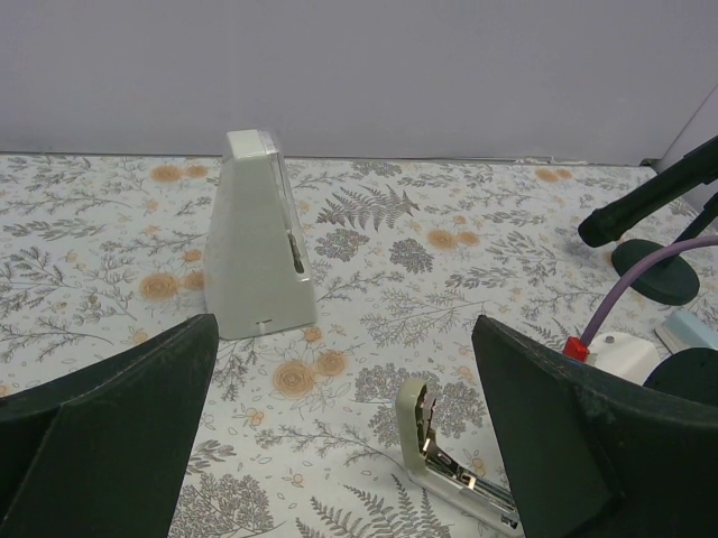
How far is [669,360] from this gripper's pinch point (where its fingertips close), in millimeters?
197

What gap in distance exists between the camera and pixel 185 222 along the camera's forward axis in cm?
54.6

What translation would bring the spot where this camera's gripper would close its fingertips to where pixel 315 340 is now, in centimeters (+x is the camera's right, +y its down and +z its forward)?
(-3.4, 5.2, 31.0)

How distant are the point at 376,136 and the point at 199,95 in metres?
0.271

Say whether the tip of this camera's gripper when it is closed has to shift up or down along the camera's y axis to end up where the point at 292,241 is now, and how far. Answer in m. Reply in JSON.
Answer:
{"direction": "up", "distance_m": 0.046}

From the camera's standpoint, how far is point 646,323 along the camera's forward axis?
55.1cm

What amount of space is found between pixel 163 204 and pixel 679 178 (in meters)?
0.624

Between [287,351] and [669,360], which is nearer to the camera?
[669,360]

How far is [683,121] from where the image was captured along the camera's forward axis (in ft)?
2.654

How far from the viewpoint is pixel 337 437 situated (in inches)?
15.52

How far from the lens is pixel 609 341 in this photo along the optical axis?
32.2 centimetres

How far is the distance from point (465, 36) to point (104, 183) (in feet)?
1.745

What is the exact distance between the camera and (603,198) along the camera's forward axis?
73.3cm

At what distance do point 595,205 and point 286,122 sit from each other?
513 mm

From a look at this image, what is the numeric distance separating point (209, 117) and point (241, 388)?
1.341 feet

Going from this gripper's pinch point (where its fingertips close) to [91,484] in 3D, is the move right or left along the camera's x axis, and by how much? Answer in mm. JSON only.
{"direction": "left", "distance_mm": 45}

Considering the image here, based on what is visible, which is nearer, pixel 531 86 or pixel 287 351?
pixel 287 351

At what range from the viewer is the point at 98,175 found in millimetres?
580

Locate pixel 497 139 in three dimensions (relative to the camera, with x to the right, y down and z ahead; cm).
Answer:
(25.5, -23.1, 75.8)

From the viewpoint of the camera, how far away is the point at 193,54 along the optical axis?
0.564 metres

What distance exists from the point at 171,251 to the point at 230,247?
0.576 feet

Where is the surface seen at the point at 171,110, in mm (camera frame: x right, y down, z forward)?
(-250, -227, 609)

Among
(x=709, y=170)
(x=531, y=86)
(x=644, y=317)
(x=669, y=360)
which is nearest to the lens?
(x=669, y=360)

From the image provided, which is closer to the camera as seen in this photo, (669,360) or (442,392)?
(669,360)

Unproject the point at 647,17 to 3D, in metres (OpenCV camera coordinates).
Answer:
(0.443, -0.381, 0.647)

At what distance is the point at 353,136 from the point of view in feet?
2.284

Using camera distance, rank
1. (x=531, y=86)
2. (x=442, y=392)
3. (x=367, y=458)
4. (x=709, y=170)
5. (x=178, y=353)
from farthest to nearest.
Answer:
(x=531, y=86) → (x=709, y=170) → (x=442, y=392) → (x=367, y=458) → (x=178, y=353)
